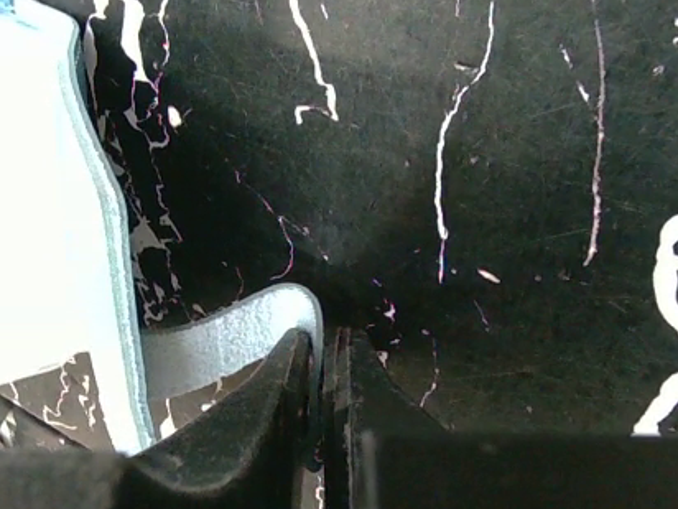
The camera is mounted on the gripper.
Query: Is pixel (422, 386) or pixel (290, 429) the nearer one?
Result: pixel (290, 429)
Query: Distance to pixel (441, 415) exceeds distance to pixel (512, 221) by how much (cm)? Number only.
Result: 2.9
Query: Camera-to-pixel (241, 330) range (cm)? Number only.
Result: 16.2
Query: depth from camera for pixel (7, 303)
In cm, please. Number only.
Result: 18.0
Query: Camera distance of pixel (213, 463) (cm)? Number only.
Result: 7.1
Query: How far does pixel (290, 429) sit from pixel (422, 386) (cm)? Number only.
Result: 4.6
